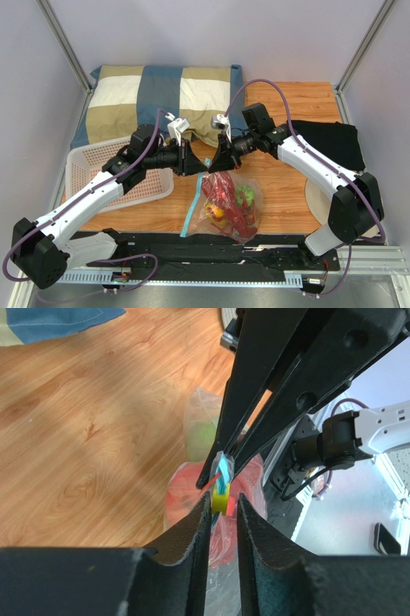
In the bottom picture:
Prompt: how far to the yellow zipper slider at pixel (222,498) from the fingertips
(Unit: mm)
Response: I estimate 11 mm.

